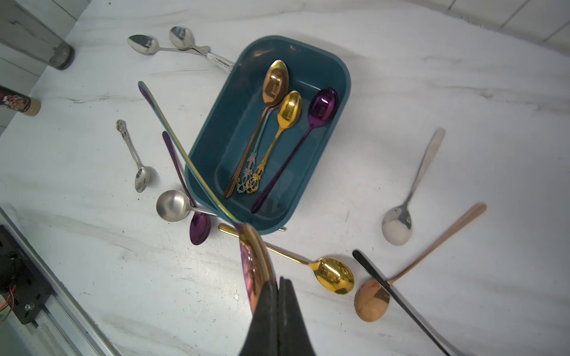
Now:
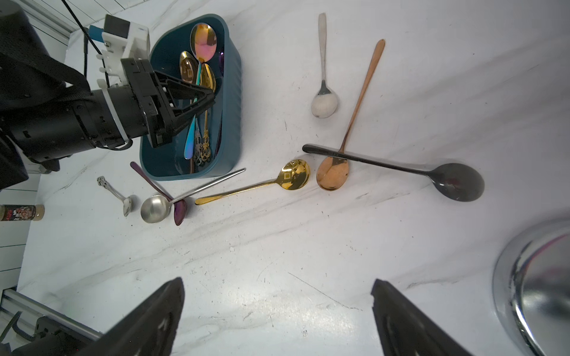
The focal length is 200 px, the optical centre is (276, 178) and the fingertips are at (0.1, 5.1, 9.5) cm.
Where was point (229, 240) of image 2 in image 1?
[237, 287]
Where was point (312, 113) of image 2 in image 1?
[381, 228]
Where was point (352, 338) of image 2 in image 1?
out of view
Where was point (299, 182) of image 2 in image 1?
[338, 291]
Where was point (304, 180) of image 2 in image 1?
[343, 292]
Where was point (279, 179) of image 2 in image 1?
[317, 269]
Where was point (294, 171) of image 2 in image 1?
[340, 279]
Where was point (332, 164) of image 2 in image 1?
[375, 295]
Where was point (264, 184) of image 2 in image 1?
[299, 261]
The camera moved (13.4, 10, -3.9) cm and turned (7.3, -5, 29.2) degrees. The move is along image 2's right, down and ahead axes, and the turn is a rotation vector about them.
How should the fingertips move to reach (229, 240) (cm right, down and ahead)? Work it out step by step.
In image 1: (237, 287)
Lens distortion: small
With the camera's turn undone = (237, 287) rotated by (-7.3, 5, -29.2) degrees = (321, 323)
Shift in x = 321 − 229 = 92 px
Pixels from centre = 321 − 276 = 45 px
Depth = (focal length × move right − pixels from centre × move ahead) ÷ shift = (200 × 13.4 − 45 × (-3.9)) ÷ 92 = (2680 − (-175.5)) ÷ 92 = 2855.5 ÷ 92 = 31.0 cm
Right of the camera ≈ -7.4 cm
Down from the camera ≈ 9.1 cm
From the fingertips = (right, down, depth) − fingertips = (-7.4, 9.1, 31.0) − (0.1, 5.1, 9.5) = (-7.5, 4.0, 21.5) cm
Between the fingers? no
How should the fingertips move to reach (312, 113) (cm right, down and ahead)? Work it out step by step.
In image 1: (381, 228)
Lens distortion: small
With the camera's turn undone = (381, 228) rotated by (-7.3, 5, -29.2) degrees = (425, 191)
Shift in x = 425 − 312 = 113 px
Pixels from centre = 425 − 276 = 149 px
Depth = (focal length × move right − pixels from centre × move ahead) ÷ shift = (200 × 13.4 − 149 × (-3.9)) ÷ 113 = (2680 − (-581.1)) ÷ 113 = 3261.1 ÷ 113 = 28.9 cm
Right of the camera ≈ 5.2 cm
Down from the camera ≈ -8.7 cm
From the fingertips = (right, down, depth) − fingertips = (5.2, -8.7, 28.9) − (0.1, 5.1, 9.5) = (5.1, -13.8, 19.4) cm
Between the fingers? no
